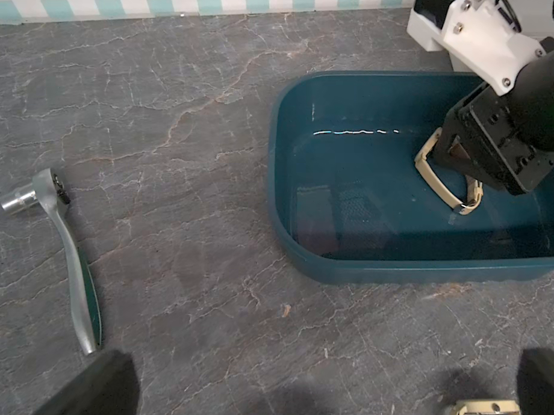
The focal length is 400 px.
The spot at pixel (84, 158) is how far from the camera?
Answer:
38.3 centimetres
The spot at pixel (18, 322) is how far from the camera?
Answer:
32.0 centimetres
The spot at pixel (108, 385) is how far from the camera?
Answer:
9.6 centimetres
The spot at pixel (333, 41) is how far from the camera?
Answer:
44.6 centimetres
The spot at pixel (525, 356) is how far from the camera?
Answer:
9.5 centimetres
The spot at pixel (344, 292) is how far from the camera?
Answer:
31.7 centimetres
